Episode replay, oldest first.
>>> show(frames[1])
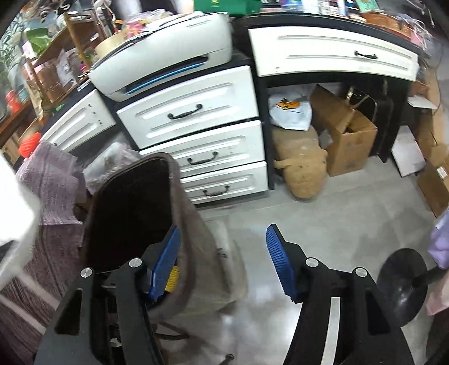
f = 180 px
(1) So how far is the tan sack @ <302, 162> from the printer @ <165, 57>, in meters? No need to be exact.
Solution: They're about 0.59 metres apart.
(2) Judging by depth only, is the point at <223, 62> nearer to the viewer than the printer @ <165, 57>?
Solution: No
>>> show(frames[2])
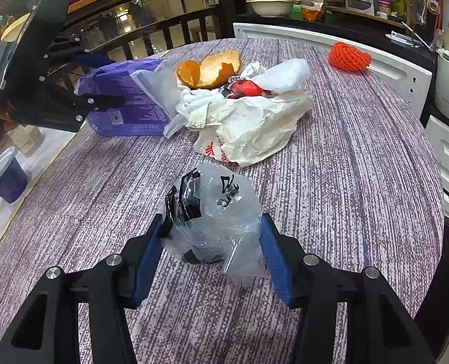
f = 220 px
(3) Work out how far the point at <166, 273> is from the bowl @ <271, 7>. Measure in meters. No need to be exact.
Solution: They're about 0.81 metres apart.
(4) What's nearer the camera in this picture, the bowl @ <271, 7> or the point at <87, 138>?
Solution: That would be the point at <87, 138>.
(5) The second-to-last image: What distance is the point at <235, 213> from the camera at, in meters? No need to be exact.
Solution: Roughly 0.82 metres from the viewpoint.
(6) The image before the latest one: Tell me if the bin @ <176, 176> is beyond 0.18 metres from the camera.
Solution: Yes
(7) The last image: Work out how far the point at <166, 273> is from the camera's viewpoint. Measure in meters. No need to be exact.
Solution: Depth: 0.14 metres.
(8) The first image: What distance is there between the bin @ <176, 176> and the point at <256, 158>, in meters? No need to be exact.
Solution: About 0.42 metres, straight-line.
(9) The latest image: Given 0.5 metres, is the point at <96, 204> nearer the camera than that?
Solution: Yes
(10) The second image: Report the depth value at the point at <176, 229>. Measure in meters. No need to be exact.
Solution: The point at <176, 229> sits about 0.10 metres away.
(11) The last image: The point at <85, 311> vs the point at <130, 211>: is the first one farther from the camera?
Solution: No
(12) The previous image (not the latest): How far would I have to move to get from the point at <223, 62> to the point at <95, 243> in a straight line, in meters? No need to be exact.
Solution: Approximately 0.51 metres.
